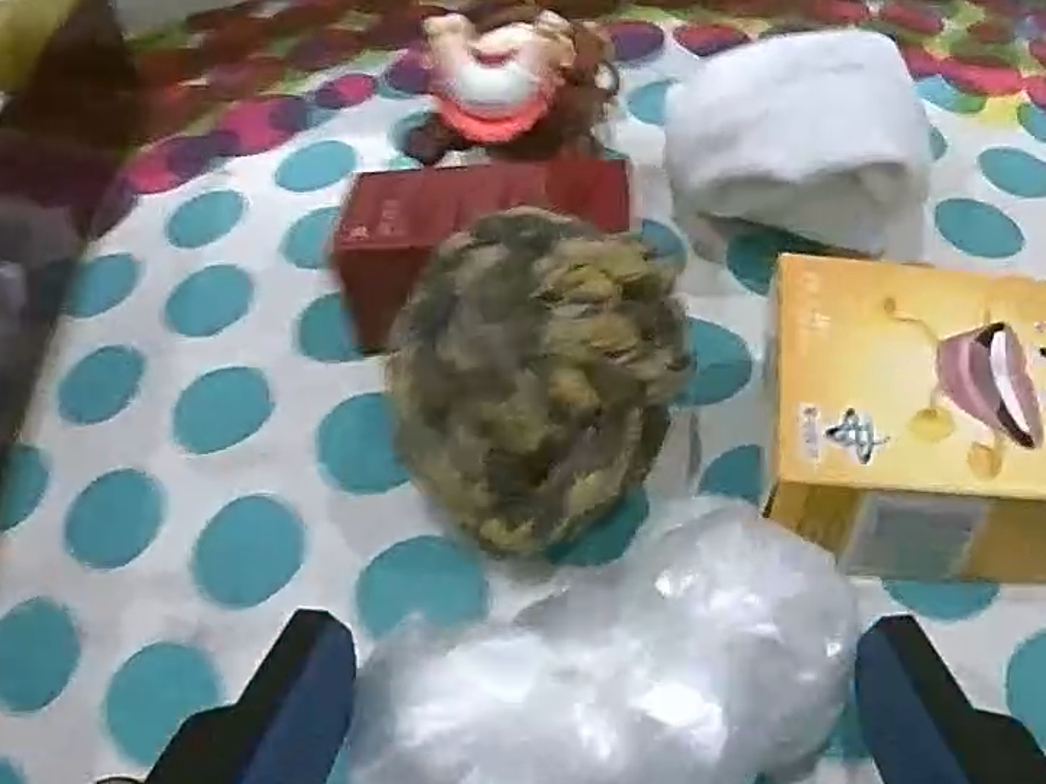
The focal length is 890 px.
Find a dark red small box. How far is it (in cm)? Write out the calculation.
Position in the image: (397, 216)
Opposite edges: (339, 278), (588, 155)
Size in the image = sqrt((588 - 339)^2 + (278 - 155)^2) = 278 px
Actual size: about 5.9 cm
Depth = focal length * actual size / size in the image = 890 * 5.9 / 278 = 18.9 cm
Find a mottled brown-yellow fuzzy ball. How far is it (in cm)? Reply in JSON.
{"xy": [541, 340], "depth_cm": 13.0}
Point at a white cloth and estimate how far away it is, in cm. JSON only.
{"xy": [806, 138], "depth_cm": 17.8}
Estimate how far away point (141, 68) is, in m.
0.289
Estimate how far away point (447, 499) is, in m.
0.143
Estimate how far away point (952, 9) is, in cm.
29.8
